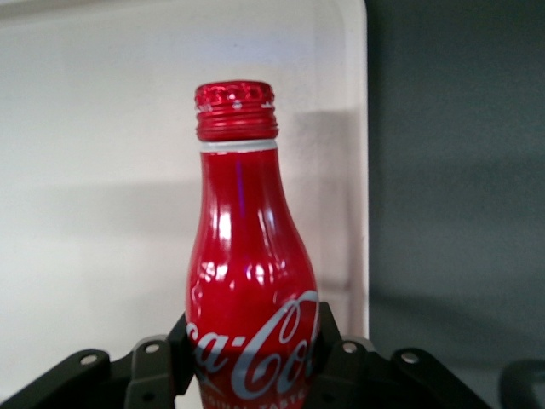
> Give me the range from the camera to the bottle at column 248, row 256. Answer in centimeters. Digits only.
9.9
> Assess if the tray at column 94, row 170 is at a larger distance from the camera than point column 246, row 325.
Yep
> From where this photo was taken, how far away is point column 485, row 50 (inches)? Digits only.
6.0
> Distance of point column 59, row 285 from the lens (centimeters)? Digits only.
22.5
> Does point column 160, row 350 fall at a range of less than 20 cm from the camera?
Yep
